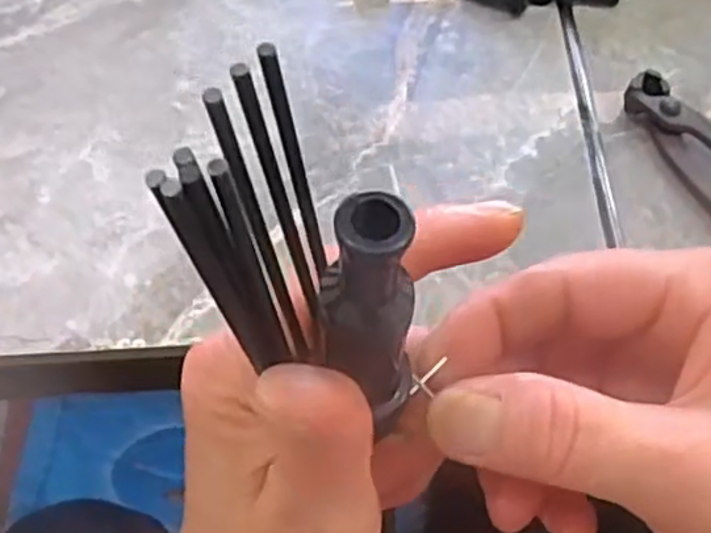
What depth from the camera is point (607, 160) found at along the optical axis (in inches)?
17.38

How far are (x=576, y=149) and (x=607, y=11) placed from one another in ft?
0.35

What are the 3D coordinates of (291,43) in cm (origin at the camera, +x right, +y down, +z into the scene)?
(-3.5, -12.6, 50.6)

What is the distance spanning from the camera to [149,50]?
1.650 ft

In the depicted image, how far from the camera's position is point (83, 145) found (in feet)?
1.53

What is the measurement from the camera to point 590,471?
0.17m

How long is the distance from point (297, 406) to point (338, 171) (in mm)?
310

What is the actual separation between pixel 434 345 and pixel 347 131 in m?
0.28

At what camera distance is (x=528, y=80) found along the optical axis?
1.562 feet

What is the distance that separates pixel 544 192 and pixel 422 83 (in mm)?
98

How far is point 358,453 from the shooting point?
0.17 metres

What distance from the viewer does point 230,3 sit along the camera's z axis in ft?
1.71

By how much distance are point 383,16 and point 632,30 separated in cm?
14.7

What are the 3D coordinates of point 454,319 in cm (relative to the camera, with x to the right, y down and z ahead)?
(2.5, 1.4, 19.6)

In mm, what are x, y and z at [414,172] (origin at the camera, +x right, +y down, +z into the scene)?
(34, -48, 447)

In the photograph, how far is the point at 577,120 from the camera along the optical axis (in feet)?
1.50

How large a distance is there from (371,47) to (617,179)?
6.42 inches

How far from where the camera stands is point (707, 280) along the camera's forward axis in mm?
182
